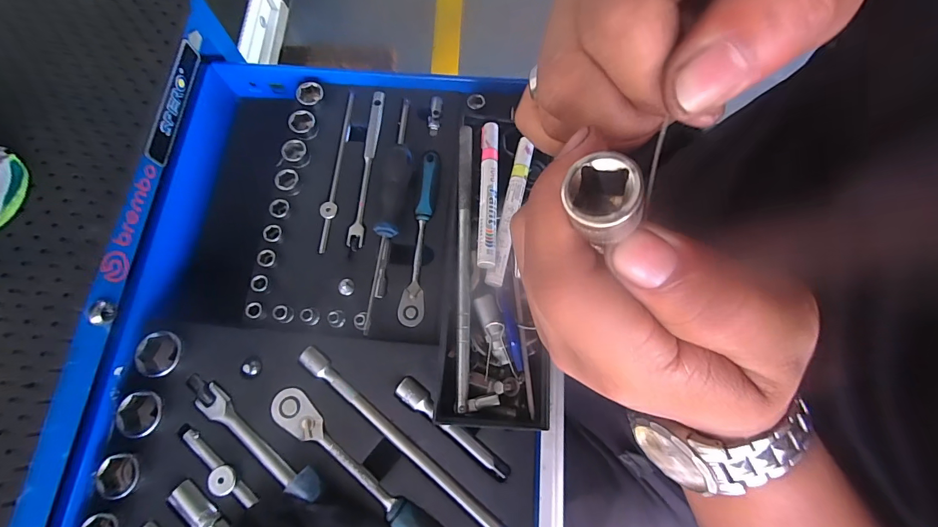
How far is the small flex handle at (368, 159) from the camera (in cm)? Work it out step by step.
Opposite edges: (382, 91), (352, 251)
Physical size across the view ≈ 17.8 cm
Size in the image = √((382 − 352)² + (251 − 91)²) = 163 px
Focal length ≈ 400 px
Depth = focal length × physical size / size in the image = 400 × 17.8 / 163 = 43.7 cm
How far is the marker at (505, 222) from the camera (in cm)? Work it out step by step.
Opposite edges: (527, 139), (492, 287)
Physical size across the view ≈ 13.5 cm
Size in the image = √((527 − 492)² + (287 − 139)²) = 152 px
Depth = focal length × physical size / size in the image = 400 × 13.5 / 152 = 35.5 cm
